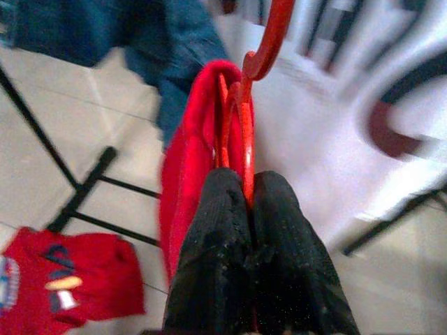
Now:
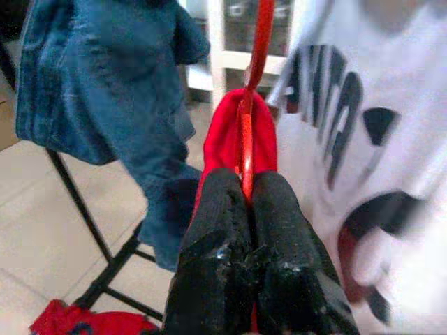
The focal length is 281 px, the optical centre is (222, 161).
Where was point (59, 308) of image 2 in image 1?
[29, 234]
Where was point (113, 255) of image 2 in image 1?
[80, 183]
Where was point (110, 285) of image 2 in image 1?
[79, 210]
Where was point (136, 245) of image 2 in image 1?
[102, 170]
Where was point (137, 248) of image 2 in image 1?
[104, 174]
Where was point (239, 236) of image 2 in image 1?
on the gripper
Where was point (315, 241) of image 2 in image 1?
on the gripper
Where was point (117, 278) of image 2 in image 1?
[86, 203]
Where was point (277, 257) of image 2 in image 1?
on the gripper
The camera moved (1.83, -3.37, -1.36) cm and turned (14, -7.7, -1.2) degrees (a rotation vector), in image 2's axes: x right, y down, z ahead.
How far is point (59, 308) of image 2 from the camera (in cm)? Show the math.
Same point in image 1: (29, 234)
Lens distortion: small
With the camera's turn undone = (29, 234) rotated by (-14, 7.7, 1.2) degrees = (63, 300)
Disparity in y = 300 - 308 = -8 px, too small to triangulate
Estimated depth ≈ 80.2 cm
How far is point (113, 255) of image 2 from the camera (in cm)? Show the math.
Same point in image 1: (80, 183)
Lens distortion: small
With the camera's turn undone = (80, 183) rotated by (-14, 7.7, 1.2) degrees = (118, 249)
Disparity in y = 249 - 255 = -6 px, too small to triangulate
Estimated depth ≈ 95.8 cm
